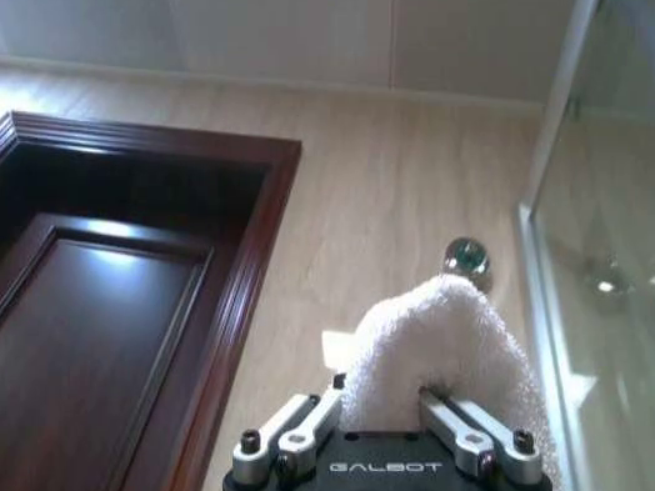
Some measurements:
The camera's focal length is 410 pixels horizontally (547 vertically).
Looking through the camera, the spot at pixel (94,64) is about 52 inches away.
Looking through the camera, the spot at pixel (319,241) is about 34 inches away.
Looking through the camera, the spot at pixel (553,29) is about 38 inches away.
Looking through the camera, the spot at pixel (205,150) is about 41 inches away.
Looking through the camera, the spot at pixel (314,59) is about 45 inches away.
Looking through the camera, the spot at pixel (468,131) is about 41 inches away.
